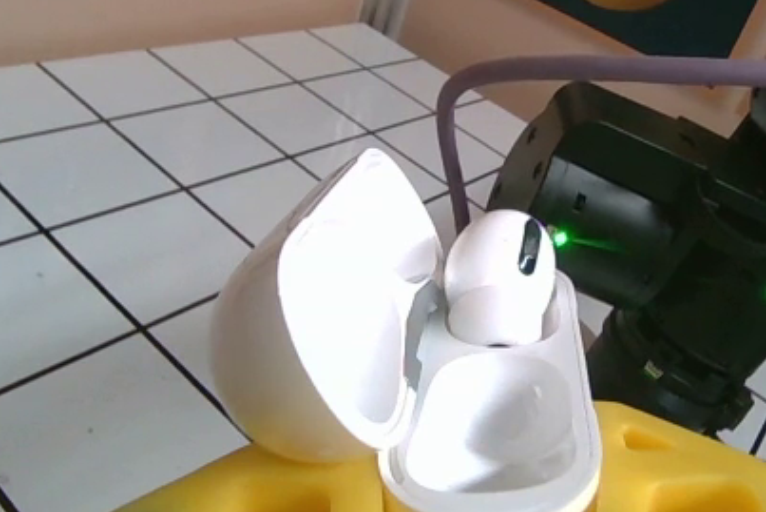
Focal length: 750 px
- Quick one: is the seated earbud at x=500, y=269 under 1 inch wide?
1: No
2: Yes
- 2
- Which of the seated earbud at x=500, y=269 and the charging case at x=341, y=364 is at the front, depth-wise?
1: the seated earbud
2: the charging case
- 2
